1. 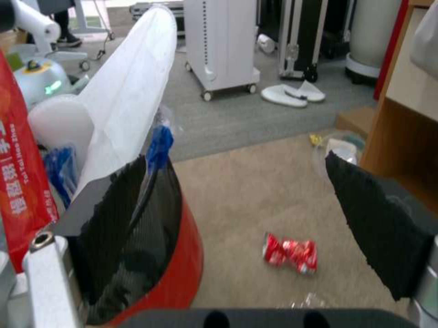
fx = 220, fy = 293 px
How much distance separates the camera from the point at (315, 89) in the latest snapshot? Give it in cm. 126.3
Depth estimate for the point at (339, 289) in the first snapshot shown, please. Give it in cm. 52.8
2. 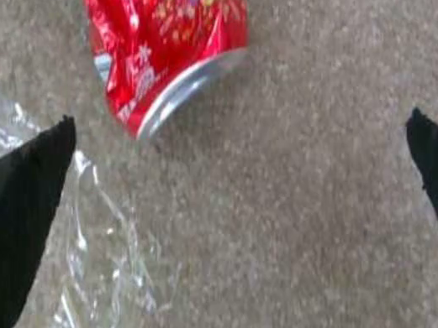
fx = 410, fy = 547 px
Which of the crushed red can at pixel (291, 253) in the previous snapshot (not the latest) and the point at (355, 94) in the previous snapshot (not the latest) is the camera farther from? point at (355, 94) in the previous snapshot (not the latest)
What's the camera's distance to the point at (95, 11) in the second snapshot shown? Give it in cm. 16.0
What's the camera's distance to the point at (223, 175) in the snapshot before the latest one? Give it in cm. 81.9
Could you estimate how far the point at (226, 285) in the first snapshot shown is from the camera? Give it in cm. 54.4
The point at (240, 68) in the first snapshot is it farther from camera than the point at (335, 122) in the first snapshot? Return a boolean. true
